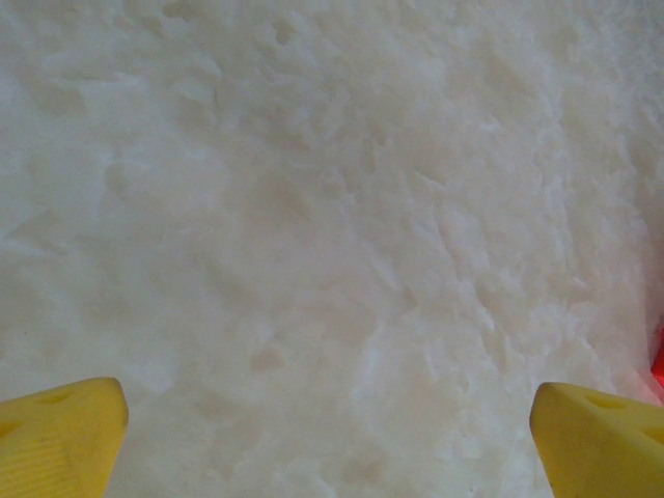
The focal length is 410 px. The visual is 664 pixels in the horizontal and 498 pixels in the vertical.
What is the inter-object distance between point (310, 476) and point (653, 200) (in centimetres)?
32.5

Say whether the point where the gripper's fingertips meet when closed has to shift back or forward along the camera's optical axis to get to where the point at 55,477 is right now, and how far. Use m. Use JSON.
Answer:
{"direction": "back", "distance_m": 0.023}

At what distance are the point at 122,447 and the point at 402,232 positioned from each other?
0.154 meters

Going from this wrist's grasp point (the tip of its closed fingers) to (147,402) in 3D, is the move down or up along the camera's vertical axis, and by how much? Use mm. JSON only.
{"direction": "down", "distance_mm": 23}

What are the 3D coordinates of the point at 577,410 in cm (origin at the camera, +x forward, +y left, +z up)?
(7.8, -4.9, -3.1)

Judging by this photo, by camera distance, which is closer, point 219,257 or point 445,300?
point 219,257

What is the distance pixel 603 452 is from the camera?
7.2 cm

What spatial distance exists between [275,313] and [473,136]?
16.0 cm

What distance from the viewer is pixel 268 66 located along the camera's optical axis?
194 mm

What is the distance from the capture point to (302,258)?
188mm

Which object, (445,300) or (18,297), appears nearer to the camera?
(18,297)

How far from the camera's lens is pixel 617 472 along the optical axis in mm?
68

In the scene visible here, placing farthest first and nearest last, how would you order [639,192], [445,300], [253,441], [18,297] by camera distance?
1. [639,192]
2. [445,300]
3. [253,441]
4. [18,297]

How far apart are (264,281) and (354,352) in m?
0.054

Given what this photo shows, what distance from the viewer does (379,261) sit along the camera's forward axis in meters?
0.204

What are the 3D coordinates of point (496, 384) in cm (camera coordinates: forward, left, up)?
(22.4, -9.5, -7.3)

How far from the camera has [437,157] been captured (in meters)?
0.229

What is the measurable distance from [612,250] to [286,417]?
0.835ft

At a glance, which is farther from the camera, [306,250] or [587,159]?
[587,159]

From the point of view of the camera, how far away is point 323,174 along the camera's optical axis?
0.650ft

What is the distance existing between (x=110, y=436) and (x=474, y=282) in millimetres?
193

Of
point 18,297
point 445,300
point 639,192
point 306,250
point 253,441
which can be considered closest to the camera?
point 18,297

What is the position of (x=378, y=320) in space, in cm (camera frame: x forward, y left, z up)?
(19.9, -2.6, -3.3)

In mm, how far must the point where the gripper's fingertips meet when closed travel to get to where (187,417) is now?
90

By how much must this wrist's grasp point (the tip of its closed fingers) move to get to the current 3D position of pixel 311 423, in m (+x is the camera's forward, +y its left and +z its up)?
(0.085, 0.007, -0.041)

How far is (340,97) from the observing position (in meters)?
0.208

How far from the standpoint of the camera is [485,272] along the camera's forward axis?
0.232 meters
